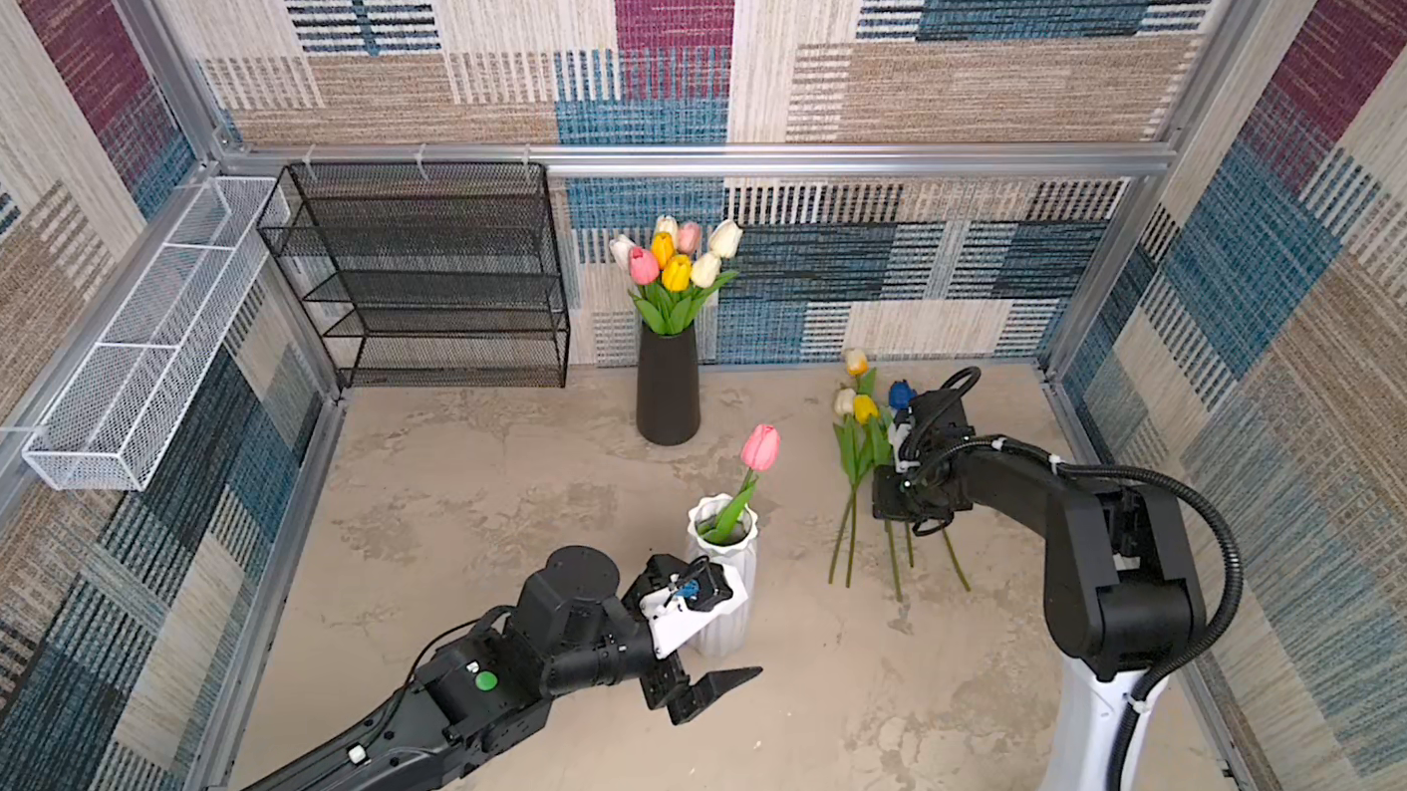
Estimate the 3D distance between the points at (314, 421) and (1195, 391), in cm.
127.4
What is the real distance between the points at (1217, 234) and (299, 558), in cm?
124.0
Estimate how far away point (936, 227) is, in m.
1.100
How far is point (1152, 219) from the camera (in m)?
1.043
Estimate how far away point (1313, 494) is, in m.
0.787
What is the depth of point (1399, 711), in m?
0.698
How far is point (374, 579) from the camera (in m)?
1.008
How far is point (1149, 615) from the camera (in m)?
0.560
